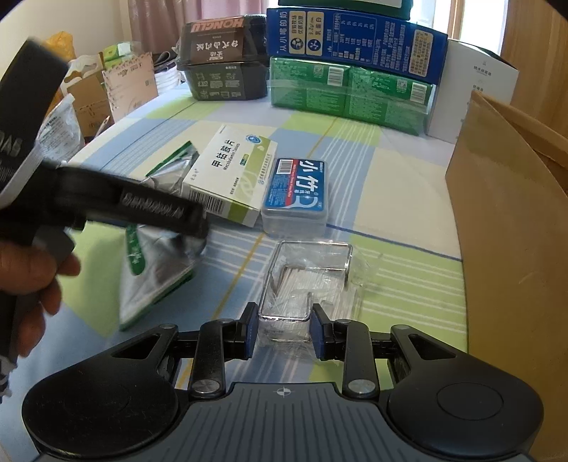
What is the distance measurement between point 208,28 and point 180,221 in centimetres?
43.2

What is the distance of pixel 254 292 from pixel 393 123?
1.156 feet

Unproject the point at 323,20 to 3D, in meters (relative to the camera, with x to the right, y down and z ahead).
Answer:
(0.061, -0.337, 0.287)

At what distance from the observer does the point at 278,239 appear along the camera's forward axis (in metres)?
0.232

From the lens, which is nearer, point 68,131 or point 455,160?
point 455,160

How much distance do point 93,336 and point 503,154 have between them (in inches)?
13.92

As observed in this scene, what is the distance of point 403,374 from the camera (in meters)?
0.068

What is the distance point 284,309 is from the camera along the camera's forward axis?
5.72 inches

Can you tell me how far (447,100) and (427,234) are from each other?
0.263 meters

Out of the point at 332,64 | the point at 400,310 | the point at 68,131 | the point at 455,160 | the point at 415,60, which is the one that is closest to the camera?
the point at 400,310

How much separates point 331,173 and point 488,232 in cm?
18.5

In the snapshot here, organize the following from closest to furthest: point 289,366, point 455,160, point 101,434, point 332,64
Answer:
point 101,434 < point 289,366 < point 455,160 < point 332,64

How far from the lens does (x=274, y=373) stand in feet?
0.512

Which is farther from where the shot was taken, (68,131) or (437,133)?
(68,131)

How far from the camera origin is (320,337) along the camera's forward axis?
10.1 cm

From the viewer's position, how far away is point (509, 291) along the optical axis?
12.0cm

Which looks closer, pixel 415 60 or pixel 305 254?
pixel 305 254

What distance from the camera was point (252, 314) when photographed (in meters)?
0.125

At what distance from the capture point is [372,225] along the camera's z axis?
24.3 cm

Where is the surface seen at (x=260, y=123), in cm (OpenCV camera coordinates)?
(-3.6, -19.1, 38.5)

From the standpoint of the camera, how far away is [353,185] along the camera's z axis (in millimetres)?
281

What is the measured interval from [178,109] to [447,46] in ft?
1.615

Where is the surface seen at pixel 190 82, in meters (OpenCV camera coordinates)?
(-0.184, -0.325, 0.432)
